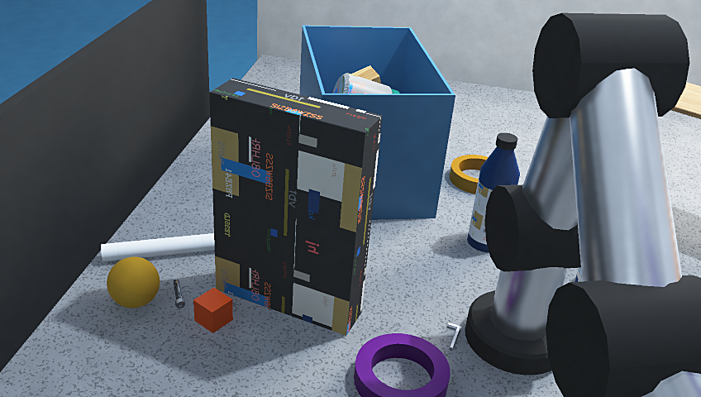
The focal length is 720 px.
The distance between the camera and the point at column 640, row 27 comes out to 26.6 inches.
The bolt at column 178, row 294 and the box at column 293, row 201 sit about 8.9 inches from each other.
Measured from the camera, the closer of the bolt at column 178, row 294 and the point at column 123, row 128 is the bolt at column 178, row 294.
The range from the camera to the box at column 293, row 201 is 34.2 inches.
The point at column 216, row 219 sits 36.8 inches from the camera.
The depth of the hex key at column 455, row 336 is 37.2 inches.
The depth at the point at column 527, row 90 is 66.1 inches.
